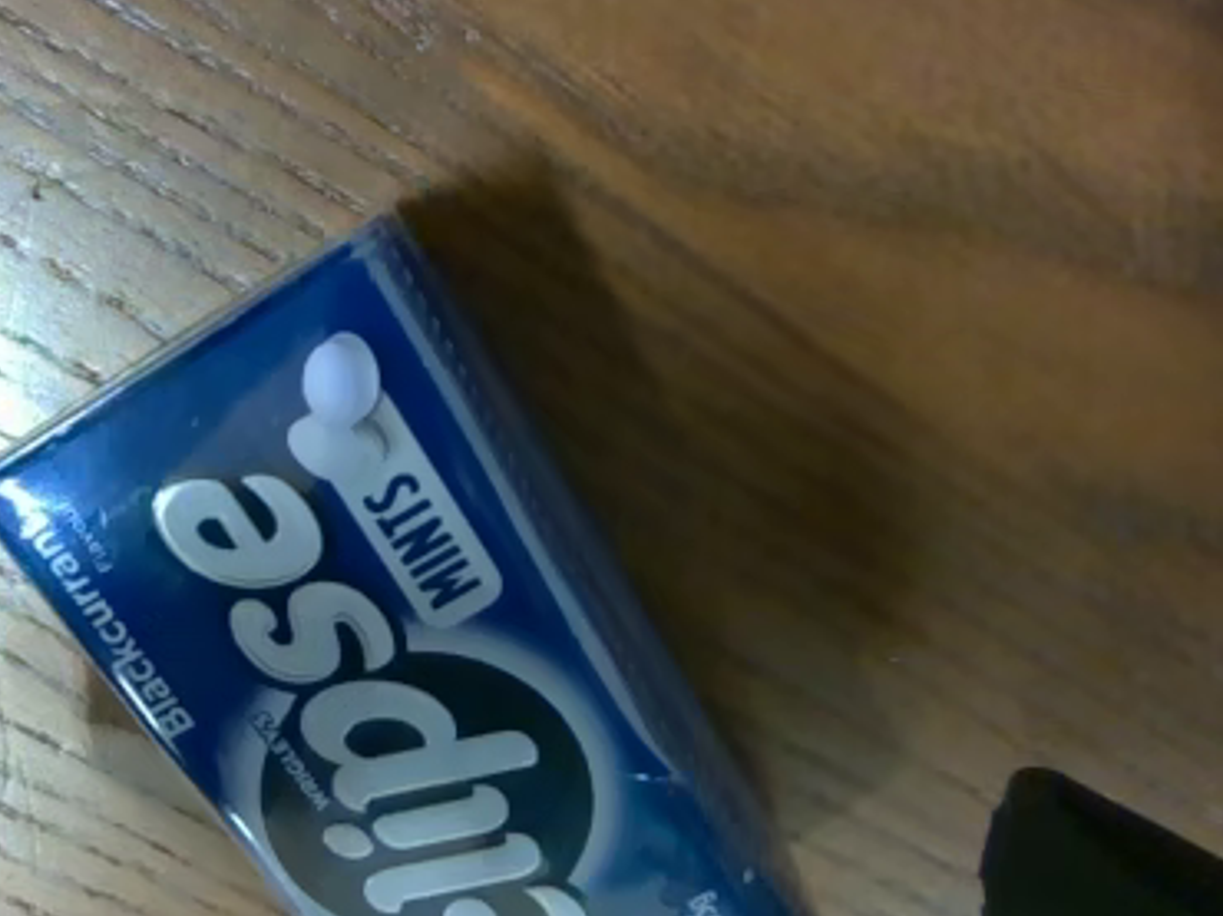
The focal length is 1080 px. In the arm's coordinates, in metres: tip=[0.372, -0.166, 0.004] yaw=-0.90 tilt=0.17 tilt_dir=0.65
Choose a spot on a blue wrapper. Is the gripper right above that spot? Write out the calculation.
Blue wrapper: at (325, 577)
Going straight down, the gripper lands at: (470, 855)
Gap right in the image ≈ -0.011 m
Gap up in the image ≈ 0.029 m
Image right, in the arm's axes = (cos(yaw), sin(yaw)) = (cos(-0.90), sin(-0.90)) = (0.622, -0.783)
Image up, in the arm's axes = (-sin(yaw), cos(yaw)) = (0.783, 0.622)
Move = gap right × image right + gap up × image up = -0.011 × (0.622, -0.783) + 0.029 × (0.783, 0.622) = (0.016, 0.027) m
Target = tip + move = (0.372, -0.166) + (0.016, 0.027) = (0.388, -0.139) m
Length of the move = √(0.016² + 0.027²) = 0.031 m
Lined up (within 0.02 m)? 0.031 ≥ 0.02, so no
